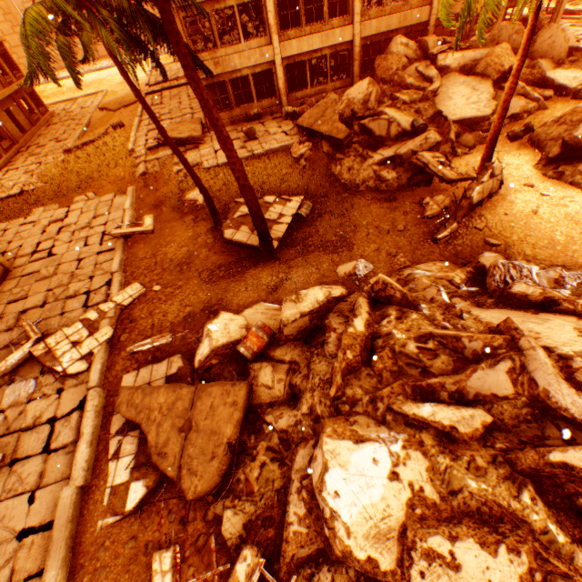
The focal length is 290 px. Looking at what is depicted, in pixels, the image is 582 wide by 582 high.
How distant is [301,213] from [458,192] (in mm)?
6028

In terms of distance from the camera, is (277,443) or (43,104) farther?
(43,104)

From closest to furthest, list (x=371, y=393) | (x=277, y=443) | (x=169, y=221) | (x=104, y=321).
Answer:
(x=371, y=393)
(x=277, y=443)
(x=104, y=321)
(x=169, y=221)

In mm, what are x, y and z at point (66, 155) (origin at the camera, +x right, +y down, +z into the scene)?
(-14997, -9096, 19469)

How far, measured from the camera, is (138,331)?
959 cm

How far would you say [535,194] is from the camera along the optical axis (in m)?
9.97

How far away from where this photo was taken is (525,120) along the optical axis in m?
14.2

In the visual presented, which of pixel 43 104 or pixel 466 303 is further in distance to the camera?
pixel 43 104

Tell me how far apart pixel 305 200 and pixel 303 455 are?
35.5 feet

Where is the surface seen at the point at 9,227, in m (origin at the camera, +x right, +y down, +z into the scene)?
(-15.36, -3.45, 15.88)

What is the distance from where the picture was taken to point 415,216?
1077cm

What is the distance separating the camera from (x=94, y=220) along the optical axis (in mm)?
14977

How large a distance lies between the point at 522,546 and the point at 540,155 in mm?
14522

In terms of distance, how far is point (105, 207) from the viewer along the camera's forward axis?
15547mm

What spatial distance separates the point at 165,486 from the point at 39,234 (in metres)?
15.3

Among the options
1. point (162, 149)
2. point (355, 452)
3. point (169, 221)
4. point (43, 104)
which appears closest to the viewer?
point (355, 452)

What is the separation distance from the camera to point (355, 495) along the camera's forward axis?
437 centimetres

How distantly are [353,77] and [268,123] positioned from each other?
21.2 feet

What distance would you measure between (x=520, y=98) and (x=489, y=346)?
52.6 ft

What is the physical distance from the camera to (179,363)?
7680 millimetres

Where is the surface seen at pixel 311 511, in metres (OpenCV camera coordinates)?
(0.35, 3.72, 4.91)

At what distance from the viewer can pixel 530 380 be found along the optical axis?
483 cm

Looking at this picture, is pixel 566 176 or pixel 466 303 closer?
pixel 466 303
